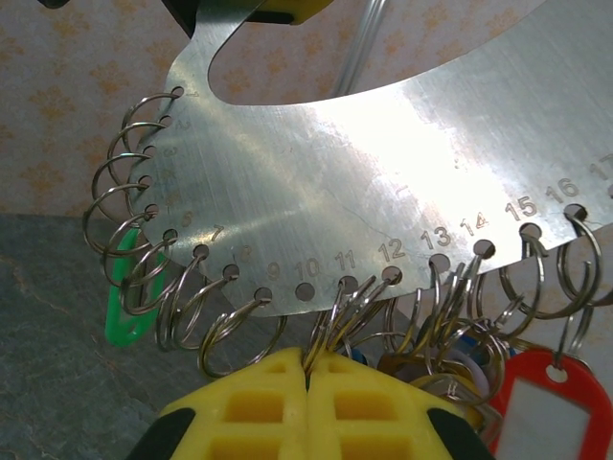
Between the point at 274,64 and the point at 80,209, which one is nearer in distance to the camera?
the point at 80,209

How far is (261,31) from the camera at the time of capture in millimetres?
707

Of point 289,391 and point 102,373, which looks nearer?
point 289,391

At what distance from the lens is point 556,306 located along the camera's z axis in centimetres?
56.2

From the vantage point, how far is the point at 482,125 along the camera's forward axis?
0.085m

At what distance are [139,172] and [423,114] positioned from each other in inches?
3.00

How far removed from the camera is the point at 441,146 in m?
0.086

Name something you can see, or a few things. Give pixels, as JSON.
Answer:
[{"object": "split rings", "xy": [337, 313]}, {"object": "keyring", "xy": [357, 310]}]

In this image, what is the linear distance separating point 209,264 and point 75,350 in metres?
0.377

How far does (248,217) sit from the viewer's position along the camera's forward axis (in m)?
0.092

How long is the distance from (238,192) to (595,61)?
8.7cm

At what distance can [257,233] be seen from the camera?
9.1 centimetres

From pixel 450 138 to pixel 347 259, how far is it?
3.6 cm

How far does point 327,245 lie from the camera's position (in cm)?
8.6

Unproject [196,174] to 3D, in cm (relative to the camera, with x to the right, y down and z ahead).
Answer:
(-3.0, -1.4, 9.9)

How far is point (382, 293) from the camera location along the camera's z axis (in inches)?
3.20

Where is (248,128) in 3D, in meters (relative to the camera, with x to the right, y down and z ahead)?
(-0.016, -0.026, 0.099)

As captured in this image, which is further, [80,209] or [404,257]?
[80,209]
